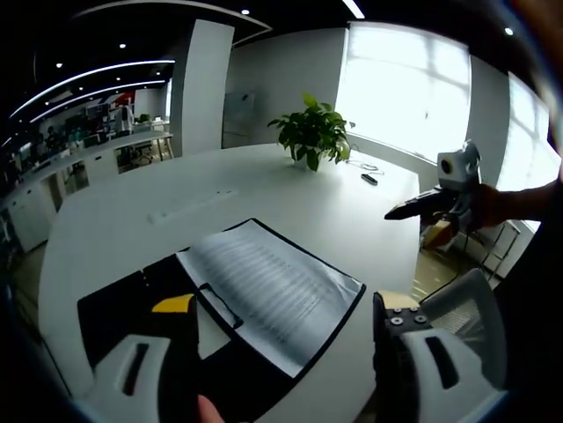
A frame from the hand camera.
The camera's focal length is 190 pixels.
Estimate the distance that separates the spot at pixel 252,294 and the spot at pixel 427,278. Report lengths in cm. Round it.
184
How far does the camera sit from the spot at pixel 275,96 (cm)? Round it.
263
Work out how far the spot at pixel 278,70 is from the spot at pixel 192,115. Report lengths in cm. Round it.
155
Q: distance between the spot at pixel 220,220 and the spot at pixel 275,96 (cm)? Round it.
289
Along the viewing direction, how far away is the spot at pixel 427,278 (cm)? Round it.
131
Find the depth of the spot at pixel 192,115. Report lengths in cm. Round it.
222
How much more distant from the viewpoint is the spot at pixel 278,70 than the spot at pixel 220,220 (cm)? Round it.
196
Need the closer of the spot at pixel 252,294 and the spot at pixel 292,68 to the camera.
spot at pixel 252,294
